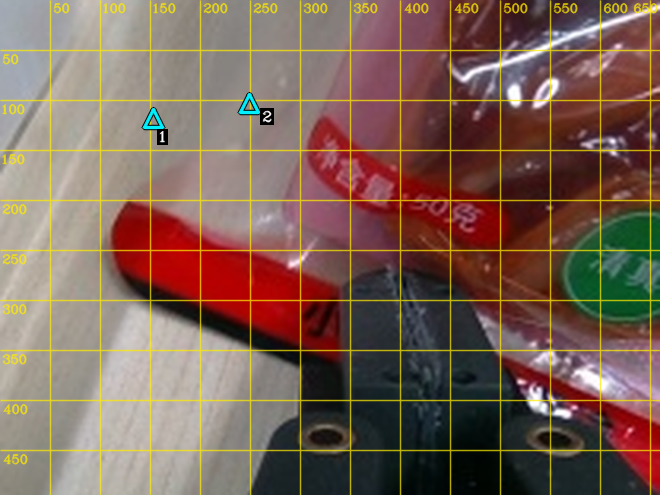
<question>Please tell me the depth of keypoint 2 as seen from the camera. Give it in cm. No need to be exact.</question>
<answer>14</answer>
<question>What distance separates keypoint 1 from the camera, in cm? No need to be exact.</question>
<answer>13</answer>
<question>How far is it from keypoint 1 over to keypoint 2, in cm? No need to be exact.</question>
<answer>2</answer>
